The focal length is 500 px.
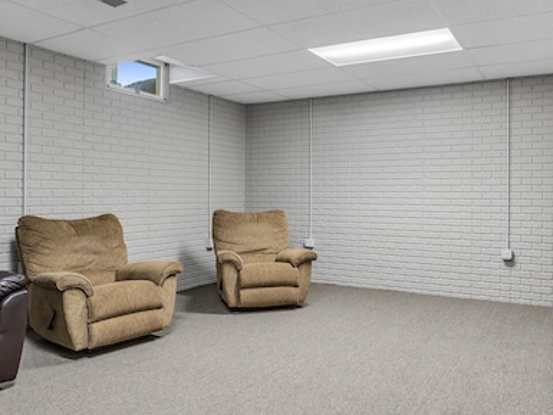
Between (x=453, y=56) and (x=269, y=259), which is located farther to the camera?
(x=269, y=259)

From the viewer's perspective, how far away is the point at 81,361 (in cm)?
369

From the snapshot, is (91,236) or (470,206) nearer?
(91,236)

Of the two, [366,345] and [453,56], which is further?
[453,56]

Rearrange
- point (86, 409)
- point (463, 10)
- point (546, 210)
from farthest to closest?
point (546, 210)
point (463, 10)
point (86, 409)

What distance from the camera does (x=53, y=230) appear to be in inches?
173

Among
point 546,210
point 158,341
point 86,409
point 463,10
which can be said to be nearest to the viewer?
point 86,409

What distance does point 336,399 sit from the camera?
9.35ft

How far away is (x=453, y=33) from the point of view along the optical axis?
397cm

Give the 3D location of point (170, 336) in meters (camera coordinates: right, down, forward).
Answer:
(-0.88, 1.08, 4.27)

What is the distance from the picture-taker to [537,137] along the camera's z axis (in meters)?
5.20

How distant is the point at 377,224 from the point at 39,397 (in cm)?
433

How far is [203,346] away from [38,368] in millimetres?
1121

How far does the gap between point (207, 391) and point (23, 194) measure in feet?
8.92

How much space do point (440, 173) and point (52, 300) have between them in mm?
4266

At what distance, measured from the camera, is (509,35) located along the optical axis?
3930mm

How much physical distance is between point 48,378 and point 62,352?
58cm

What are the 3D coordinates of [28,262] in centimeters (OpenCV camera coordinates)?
(-198, 44, 420)

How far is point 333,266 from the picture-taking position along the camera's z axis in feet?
21.9

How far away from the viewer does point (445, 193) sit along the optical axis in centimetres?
579

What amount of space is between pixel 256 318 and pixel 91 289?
1656 mm

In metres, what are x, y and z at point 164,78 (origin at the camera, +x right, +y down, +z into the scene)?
(-1.30, -1.52, 6.00)

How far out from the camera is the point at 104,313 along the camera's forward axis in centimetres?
381
